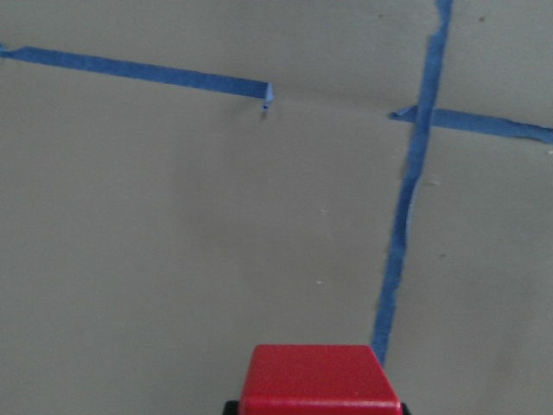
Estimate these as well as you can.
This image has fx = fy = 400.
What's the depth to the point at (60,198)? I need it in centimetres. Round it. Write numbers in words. twenty-six centimetres
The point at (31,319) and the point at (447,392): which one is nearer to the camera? the point at (447,392)
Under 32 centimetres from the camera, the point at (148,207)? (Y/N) Y
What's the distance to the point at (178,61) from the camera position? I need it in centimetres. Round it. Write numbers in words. twenty-five centimetres
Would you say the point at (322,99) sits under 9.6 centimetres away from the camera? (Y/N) N
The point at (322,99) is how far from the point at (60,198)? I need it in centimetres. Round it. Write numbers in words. eighteen centimetres
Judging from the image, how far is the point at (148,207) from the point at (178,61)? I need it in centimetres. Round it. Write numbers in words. nine centimetres
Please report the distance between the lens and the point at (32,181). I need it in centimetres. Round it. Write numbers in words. twenty-seven centimetres
